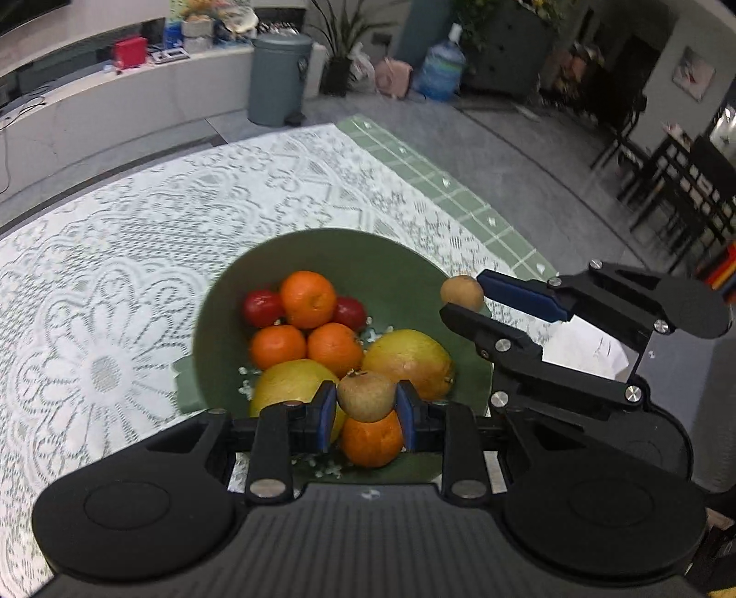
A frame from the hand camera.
How do the point at x=209, y=158 and the point at x=485, y=166 compare, which is closer to the camera? point at x=209, y=158
Estimate depth: the point at x=363, y=30. Report lengths in m. A rough figure will do. Leave out the unit. 1.34
In this photo, does the point at x=519, y=461 lie less than 0.11 m from the point the shot was taken from? (yes/no) Yes
